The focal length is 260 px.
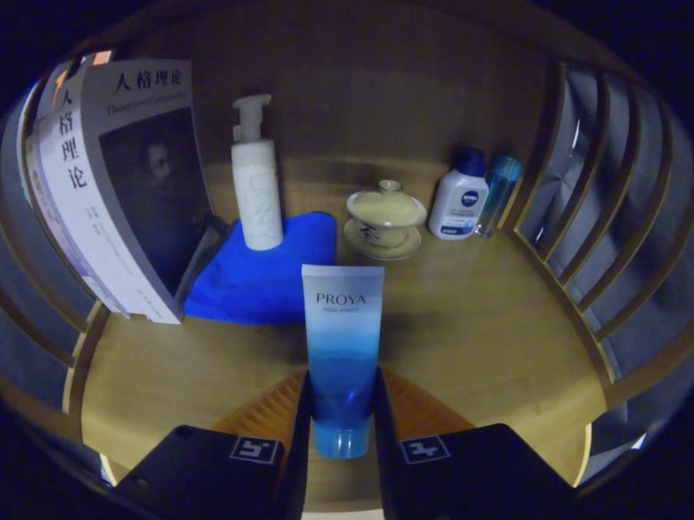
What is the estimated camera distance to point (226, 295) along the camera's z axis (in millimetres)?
201

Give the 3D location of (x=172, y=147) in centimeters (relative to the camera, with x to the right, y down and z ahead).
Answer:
(-16.0, -12.2, 17.4)

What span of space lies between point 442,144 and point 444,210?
0.092m

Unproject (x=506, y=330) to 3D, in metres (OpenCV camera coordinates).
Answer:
(0.155, 0.076, 0.207)

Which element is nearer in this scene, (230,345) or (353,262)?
(230,345)

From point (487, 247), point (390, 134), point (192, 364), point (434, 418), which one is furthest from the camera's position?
point (487, 247)

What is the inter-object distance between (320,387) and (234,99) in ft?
0.947

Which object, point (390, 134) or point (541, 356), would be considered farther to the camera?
point (390, 134)

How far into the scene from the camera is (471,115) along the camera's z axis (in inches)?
8.83

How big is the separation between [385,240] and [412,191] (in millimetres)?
99

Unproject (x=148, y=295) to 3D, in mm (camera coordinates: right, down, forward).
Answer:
(-165, 32, 165)

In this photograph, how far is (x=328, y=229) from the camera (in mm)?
293

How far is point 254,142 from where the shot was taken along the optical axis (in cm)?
19.5

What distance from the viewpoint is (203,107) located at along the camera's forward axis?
0.616 ft

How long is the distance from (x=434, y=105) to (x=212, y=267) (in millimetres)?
297

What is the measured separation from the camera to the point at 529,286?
0.256m

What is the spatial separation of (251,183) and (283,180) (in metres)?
0.058

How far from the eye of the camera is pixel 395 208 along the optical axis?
23.8cm

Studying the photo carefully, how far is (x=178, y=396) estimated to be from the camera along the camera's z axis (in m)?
0.136

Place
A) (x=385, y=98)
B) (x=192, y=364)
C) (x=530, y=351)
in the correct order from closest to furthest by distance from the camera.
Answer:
1. (x=192, y=364)
2. (x=530, y=351)
3. (x=385, y=98)

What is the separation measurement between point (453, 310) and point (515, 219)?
0.224 metres

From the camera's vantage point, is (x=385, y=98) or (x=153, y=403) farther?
(x=385, y=98)

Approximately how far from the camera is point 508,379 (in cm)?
16.4
